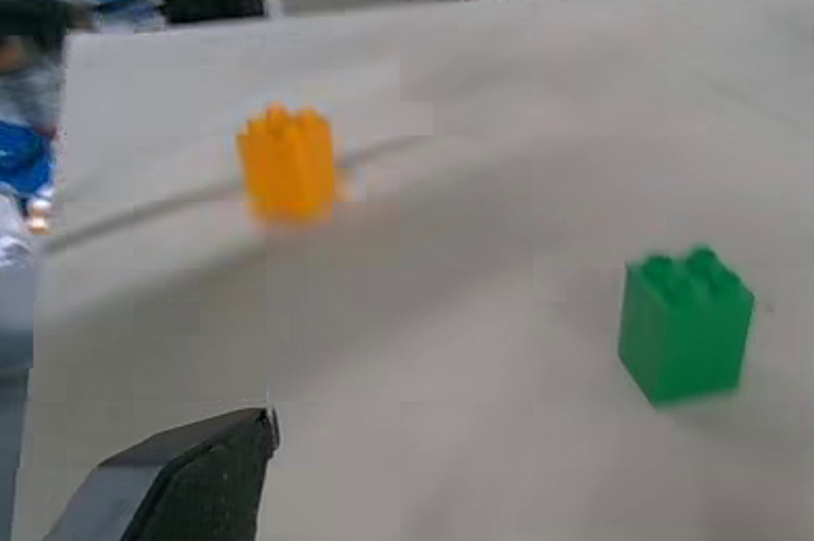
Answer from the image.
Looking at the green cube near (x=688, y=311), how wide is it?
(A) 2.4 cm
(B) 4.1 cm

(B)

